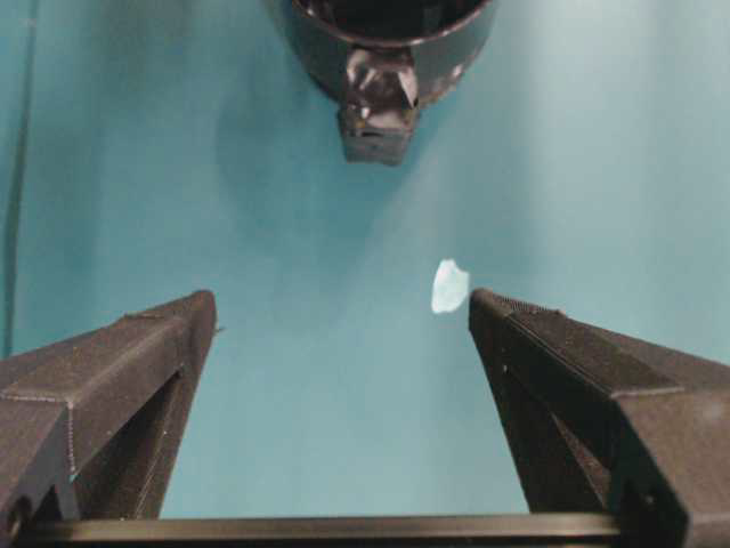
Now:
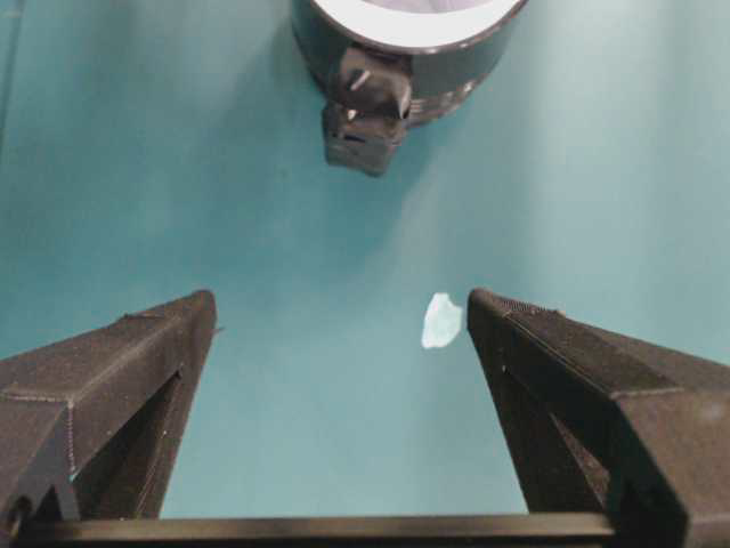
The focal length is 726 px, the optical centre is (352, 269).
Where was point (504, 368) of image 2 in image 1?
on the gripper
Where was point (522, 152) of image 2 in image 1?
[515, 127]
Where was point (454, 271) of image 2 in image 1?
[457, 243]
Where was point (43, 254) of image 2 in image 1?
[72, 248]
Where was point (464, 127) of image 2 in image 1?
[459, 107]
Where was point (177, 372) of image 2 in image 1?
on the gripper
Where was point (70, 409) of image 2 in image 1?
on the gripper
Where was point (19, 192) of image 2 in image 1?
[46, 192]
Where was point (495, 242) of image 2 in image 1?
[494, 214]
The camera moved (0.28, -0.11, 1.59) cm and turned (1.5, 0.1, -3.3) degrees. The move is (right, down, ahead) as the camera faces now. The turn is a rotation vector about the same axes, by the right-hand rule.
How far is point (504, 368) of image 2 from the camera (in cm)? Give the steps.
Same point in image 1: it moves with the camera, so can't triangulate
Depth by eye ≈ 14.5 cm
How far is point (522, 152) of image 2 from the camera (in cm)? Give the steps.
Same point in image 1: (515, 127)
Lens distortion: small
Without the rotation = (515, 127) rotated by (-1.5, -0.1, 3.3) degrees = (520, 156)
Parallax in y = 156 - 152 = 4 px, too small to triangulate
Depth by eye ≈ 23.7 cm
